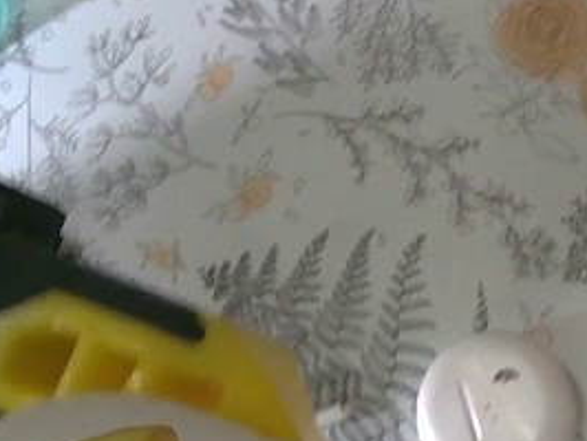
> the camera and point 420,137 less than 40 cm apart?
Yes.
